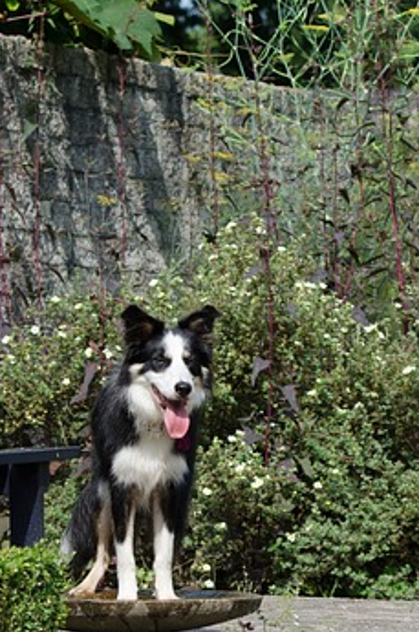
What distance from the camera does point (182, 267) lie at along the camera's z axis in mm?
21356

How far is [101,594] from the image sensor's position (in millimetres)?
14339

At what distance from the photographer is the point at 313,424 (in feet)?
61.7

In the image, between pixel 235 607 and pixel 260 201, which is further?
pixel 260 201

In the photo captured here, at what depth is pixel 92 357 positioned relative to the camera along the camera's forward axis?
18.6 metres

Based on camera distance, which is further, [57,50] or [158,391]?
[57,50]

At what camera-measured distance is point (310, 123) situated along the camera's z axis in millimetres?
22008

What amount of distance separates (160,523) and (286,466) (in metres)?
4.47

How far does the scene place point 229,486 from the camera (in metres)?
18.1

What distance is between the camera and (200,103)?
21219 millimetres

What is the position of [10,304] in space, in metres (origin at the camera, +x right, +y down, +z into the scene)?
(-1.01, -0.06, 19.29)

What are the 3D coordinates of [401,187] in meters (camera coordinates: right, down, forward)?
(1.06, -0.71, 20.93)

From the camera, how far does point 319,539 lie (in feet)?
60.3

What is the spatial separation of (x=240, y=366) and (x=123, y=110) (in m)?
2.40

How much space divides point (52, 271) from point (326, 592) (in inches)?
92.8

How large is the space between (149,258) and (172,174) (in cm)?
56

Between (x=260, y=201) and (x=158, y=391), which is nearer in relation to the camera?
(x=158, y=391)

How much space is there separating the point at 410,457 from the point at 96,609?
5.64m

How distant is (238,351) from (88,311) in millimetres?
798

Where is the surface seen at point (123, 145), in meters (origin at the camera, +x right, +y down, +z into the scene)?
(-0.47, -0.93, 20.74)

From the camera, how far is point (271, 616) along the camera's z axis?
52.8ft
